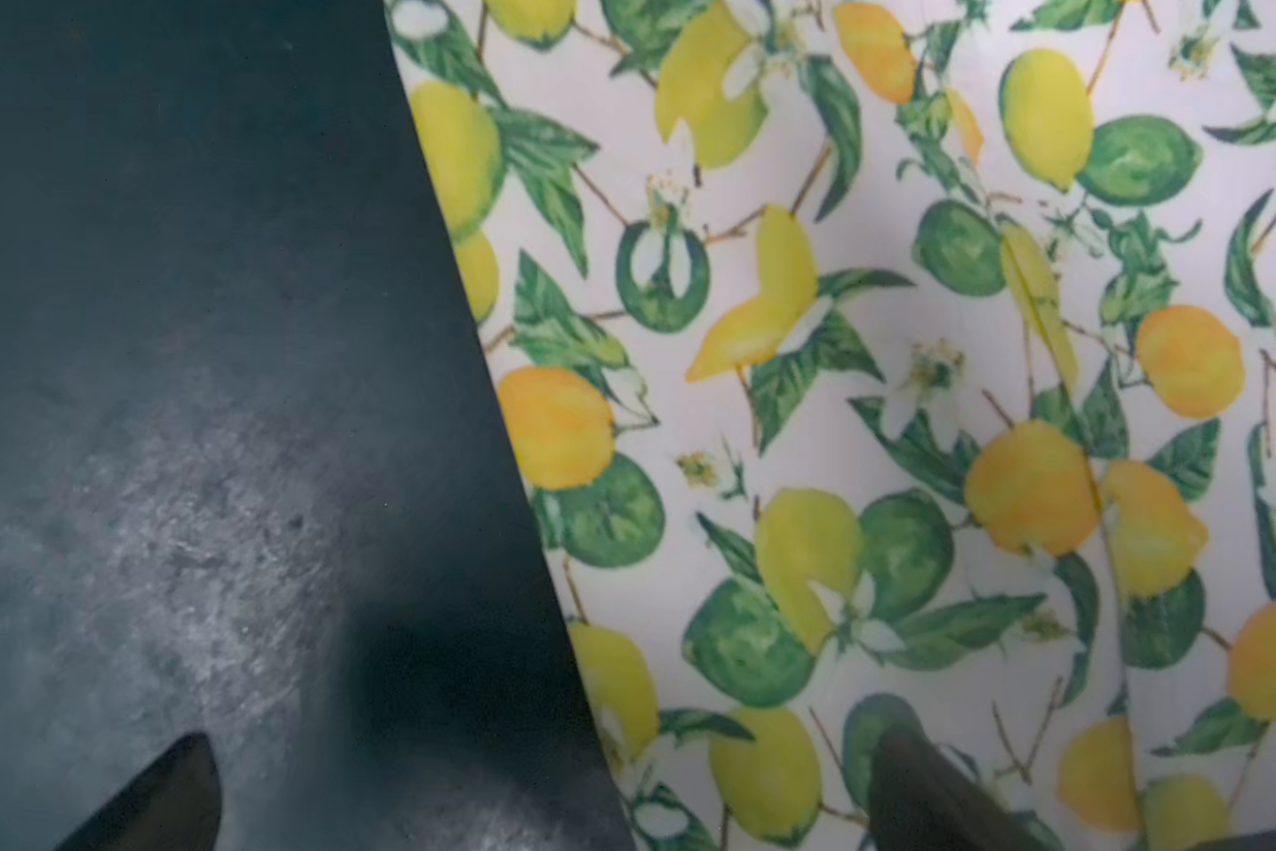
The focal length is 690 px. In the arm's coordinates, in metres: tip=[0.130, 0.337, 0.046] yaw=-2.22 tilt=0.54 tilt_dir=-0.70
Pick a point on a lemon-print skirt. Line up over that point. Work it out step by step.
Lemon-print skirt: at (973, 259)
Going straight down, the gripper lands at: (523, 681)
Gap right in the image: about 0.087 m
Gap up in the image: about 0.074 m
Image right, in the arm's axes = (cos(yaw), sin(yaw)) = (cos(-2.22), sin(-2.22)) = (-0.605, -0.797)
Image up, in the arm's axes = (-sin(yaw), cos(yaw)) = (0.797, -0.605)
Move = gap right * image right + gap up * image up = 0.087 * (-0.605, -0.797) + 0.074 * (0.797, -0.605) = (0.006, -0.114) m
Target = tip + move = (0.130, 0.337) + (0.006, -0.114) = (0.136, 0.223) m
Distance to move = sqrt(0.006^2 + (-0.114)^2) = 0.114 m
Lined up already (within 0.02 m)? 0.114 >= 0.02, so no
